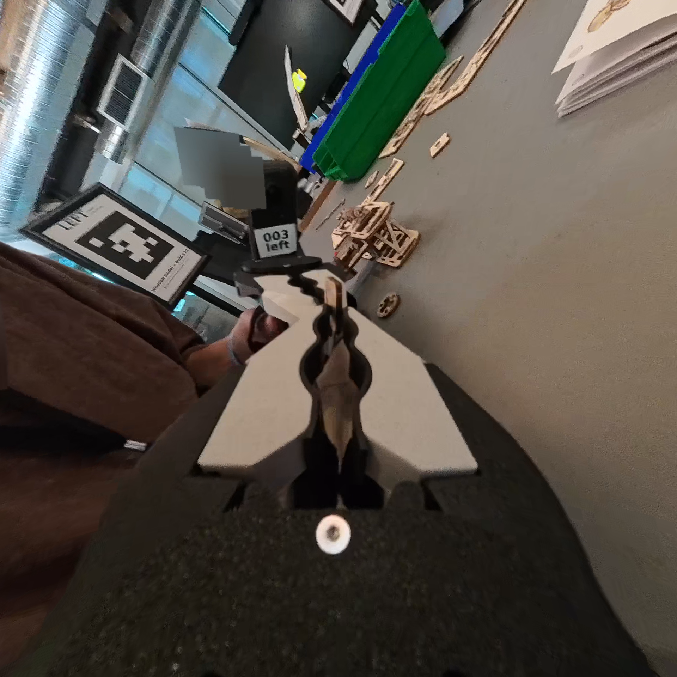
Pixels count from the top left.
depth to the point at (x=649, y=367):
9.6 cm.
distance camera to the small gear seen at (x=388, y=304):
25.5 cm.
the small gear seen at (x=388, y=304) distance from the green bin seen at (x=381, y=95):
53.0 cm.
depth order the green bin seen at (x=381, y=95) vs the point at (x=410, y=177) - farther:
The green bin seen at (x=381, y=95).
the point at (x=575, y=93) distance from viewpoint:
18.0 cm.
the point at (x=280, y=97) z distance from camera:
325.5 cm.
